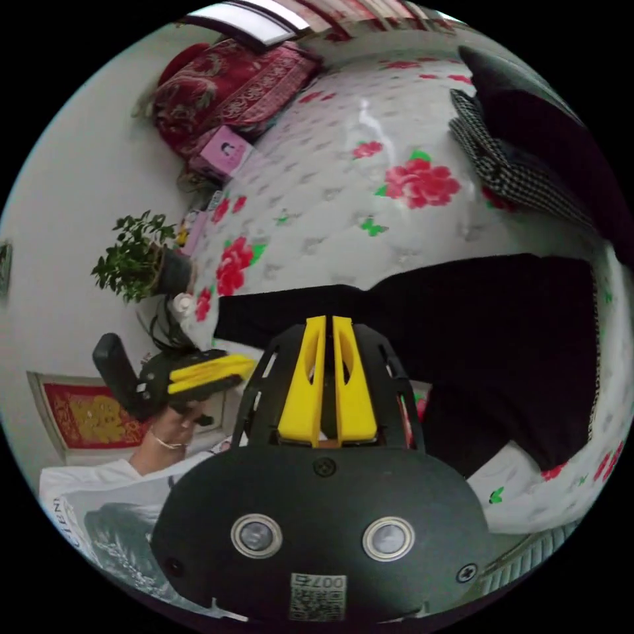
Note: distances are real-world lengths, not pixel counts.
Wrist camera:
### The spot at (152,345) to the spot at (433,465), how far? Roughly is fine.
1415 mm

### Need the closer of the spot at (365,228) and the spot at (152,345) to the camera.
The spot at (365,228)

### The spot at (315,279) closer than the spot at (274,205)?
Yep

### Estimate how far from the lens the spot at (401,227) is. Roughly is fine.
298 mm

